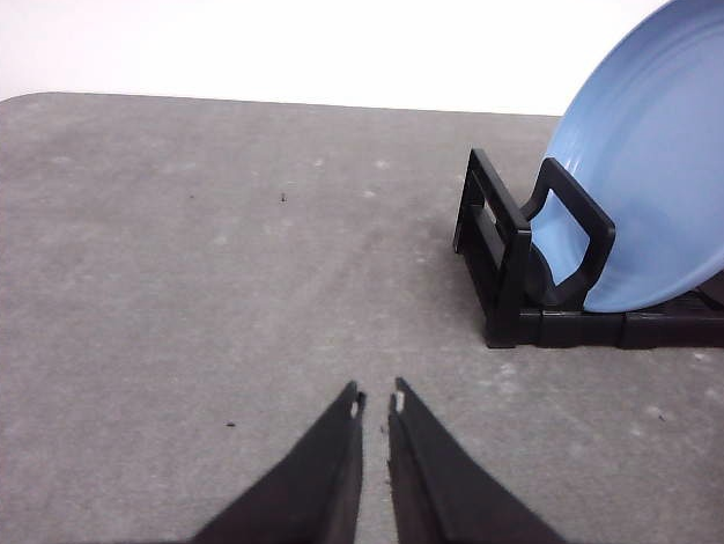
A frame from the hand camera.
**Is the surface at <671, 326> or the surface at <505, 442> the nearer one? Answer in a sentence.**
Between the surface at <671, 326> and the surface at <505, 442>, the one that comes first in depth is the surface at <505, 442>.

**Is the surface at <79, 151> or the surface at <571, 193> the nearer one? Answer in a sentence.**
Between the surface at <79, 151> and the surface at <571, 193>, the one that comes first in depth is the surface at <571, 193>.

**Is the surface at <272, 61> or the surface at <41, 151> the nearer one? Answer in a sentence.**
Between the surface at <272, 61> and the surface at <41, 151>, the one that comes first in depth is the surface at <41, 151>.

**How long would a straight line from the surface at <79, 151> to the surface at <41, 151> be, in mm? Answer in a sentence.**
The segment joining the surface at <79, 151> and the surface at <41, 151> has a length of 35mm.

**For the log: distance between the surface at <505, 442> and the surface at <671, 326>, in mm? Answer in a sentence.**
The direct distance between the surface at <505, 442> and the surface at <671, 326> works out to 137mm.

**Estimate depth: the surface at <275, 13>. [mm] Answer in a sentence.**
Measured from the camera, the surface at <275, 13> is 639mm away.

**How far do you reckon the surface at <275, 13> is from the surface at <571, 193>, in mm? Answer in a sentence.**
The surface at <275, 13> and the surface at <571, 193> are 472mm apart.

